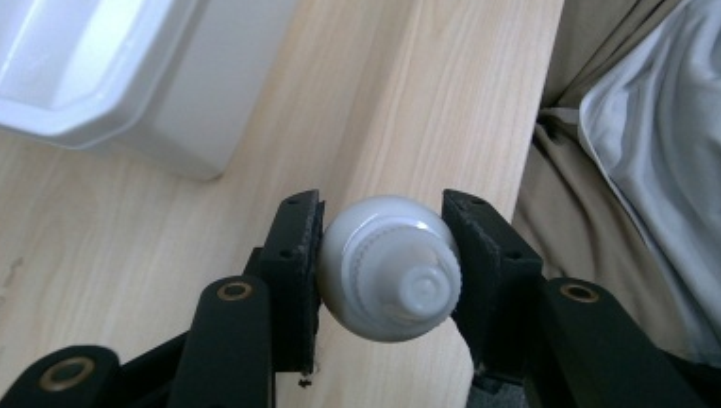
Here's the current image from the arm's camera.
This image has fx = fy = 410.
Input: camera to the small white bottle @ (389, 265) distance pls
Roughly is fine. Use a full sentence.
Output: Seen from the camera, the small white bottle @ (389, 265) lies at a depth of 8 centimeters.
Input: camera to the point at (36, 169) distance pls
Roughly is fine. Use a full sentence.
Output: Seen from the camera, the point at (36, 169) lies at a depth of 23 centimeters.
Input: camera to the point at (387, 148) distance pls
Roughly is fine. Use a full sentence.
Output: Seen from the camera, the point at (387, 148) lies at a depth of 24 centimeters.
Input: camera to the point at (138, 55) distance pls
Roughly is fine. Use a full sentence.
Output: Seen from the camera, the point at (138, 55) lies at a depth of 11 centimeters.
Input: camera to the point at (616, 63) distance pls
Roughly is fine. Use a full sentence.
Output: Seen from the camera, the point at (616, 63) lies at a depth of 34 centimeters.
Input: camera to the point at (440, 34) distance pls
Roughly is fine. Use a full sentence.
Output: Seen from the camera, the point at (440, 34) lies at a depth of 25 centimeters.
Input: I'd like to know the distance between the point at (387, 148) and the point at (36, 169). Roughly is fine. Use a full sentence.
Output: The distance separating the point at (387, 148) and the point at (36, 169) is roughly 21 centimeters.
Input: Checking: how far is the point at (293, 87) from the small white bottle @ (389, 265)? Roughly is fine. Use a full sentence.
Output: From the point at (293, 87) to the small white bottle @ (389, 265) it is 19 centimeters.
